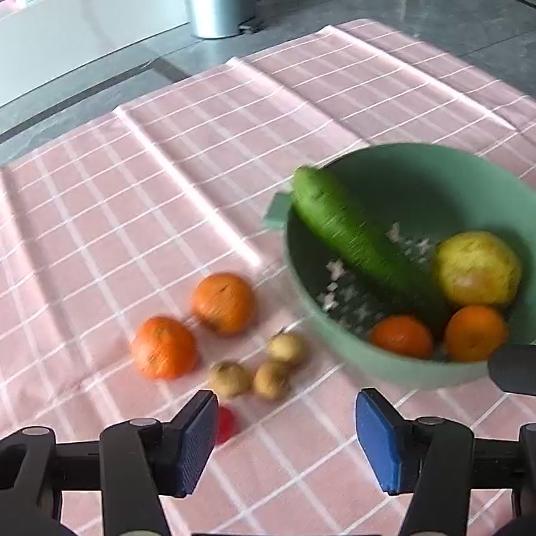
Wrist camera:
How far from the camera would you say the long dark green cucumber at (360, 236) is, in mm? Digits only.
309
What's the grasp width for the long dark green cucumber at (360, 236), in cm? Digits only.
3
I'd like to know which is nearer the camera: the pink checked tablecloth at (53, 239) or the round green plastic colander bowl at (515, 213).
round green plastic colander bowl
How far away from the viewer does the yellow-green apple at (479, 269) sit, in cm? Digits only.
32
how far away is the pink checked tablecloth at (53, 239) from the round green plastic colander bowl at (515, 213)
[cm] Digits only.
41
